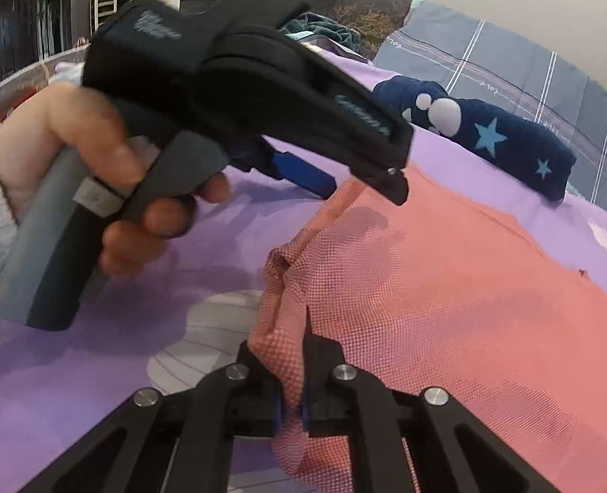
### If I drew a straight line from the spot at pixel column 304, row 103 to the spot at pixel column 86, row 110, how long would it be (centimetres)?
7.8 cm.

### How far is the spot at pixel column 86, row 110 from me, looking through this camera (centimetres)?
7.5 cm.

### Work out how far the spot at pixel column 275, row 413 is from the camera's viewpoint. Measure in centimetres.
6.7 cm.

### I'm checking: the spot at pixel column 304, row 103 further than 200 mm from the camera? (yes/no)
No.

